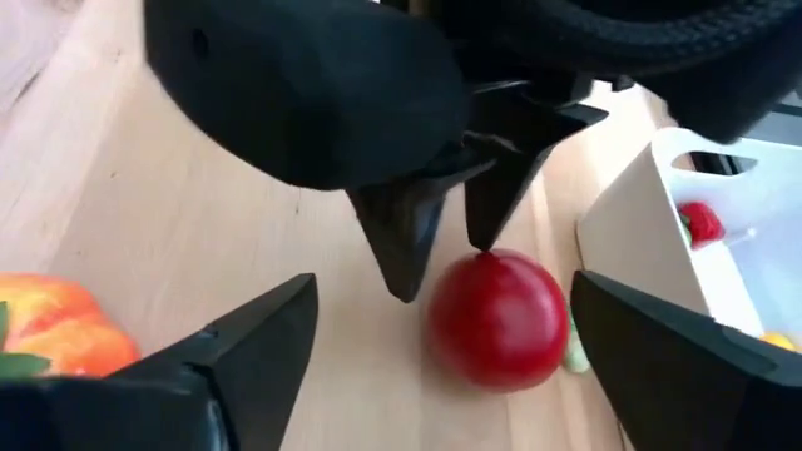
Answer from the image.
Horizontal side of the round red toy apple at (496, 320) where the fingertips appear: left
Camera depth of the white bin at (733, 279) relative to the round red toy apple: farther.
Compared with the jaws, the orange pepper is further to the left in the image.
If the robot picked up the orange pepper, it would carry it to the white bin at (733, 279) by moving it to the right in the frame.
